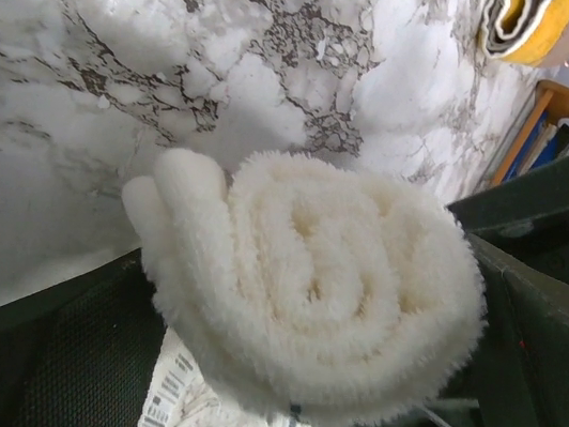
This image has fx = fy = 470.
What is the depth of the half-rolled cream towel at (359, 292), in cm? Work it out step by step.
True span ≈ 7.5 cm
Edge pixels: (157, 284), (482, 298)
Apparent span = √((482 − 157)² + (298 − 284)²) = 325 px
Depth = focal length × true span ÷ apparent span = 470 × 7.5 ÷ 325 = 10.8 cm
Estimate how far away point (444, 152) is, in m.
0.416
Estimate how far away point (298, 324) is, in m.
0.094
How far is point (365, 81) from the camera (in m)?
0.228
